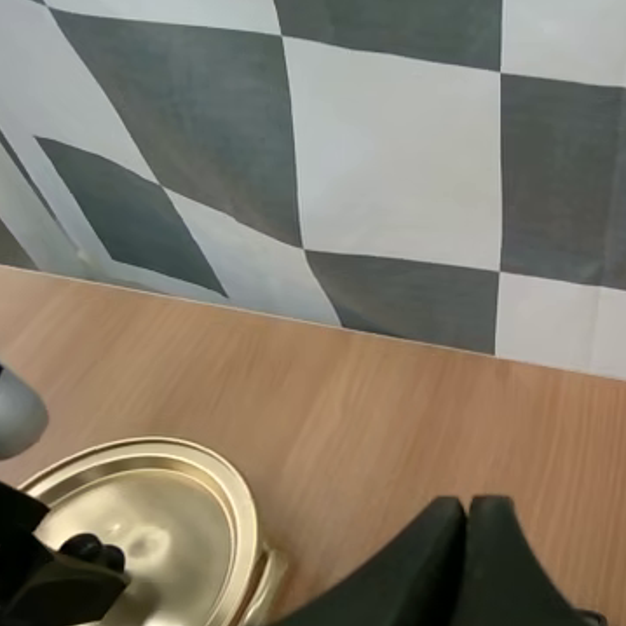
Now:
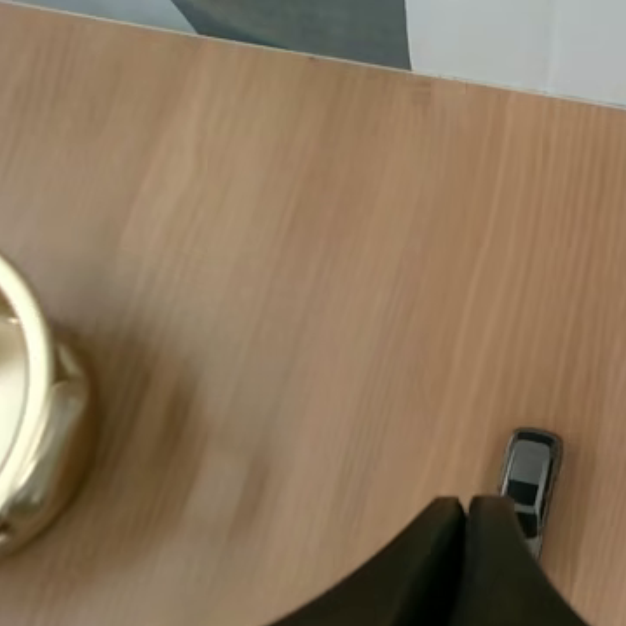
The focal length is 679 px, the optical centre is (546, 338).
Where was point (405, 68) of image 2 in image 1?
[491, 354]
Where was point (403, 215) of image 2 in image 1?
[488, 453]
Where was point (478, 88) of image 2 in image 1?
[542, 368]
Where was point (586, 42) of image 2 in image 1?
[618, 340]
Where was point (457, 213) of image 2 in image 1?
[527, 452]
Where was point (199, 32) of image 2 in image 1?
[348, 327]
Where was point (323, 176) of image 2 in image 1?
[432, 425]
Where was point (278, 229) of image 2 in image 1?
[398, 460]
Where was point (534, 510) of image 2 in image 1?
out of view
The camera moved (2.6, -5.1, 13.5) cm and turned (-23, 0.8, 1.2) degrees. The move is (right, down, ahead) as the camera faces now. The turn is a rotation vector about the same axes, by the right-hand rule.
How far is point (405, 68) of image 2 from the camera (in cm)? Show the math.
Same point in image 1: (491, 354)
Lens distortion: small
Corrected for the turn = (491, 354) rotated by (23, -0.8, -1.2) degrees = (474, 70)
Shift in x = 474 - 405 = 69 px
Pixels from centre = 474 - 546 = -72 px
Depth = (focal length · move right - pixels from centre · move ahead) / shift = (679 · 2.6 - (-72) · 13.5) / 69 = (1765.4 - (-972)) / 69 = 2737.4 / 69 = 39.7 cm
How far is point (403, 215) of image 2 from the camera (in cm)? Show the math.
Same point in image 1: (488, 453)
Lens distortion: small
Corrected for the turn = (488, 453) rotated by (23, -0.8, -1.2) degrees = (477, 178)
Shift in x = 477 - 403 = 74 px
Pixels from centre = 477 - 546 = -69 px
Depth = (focal length · move right - pixels from centre · move ahead) / shift = (679 · 2.6 - (-69) · 13.5) / 74 = (1765.4 - (-931.5)) / 74 = 2696.9 / 74 = 36.4 cm
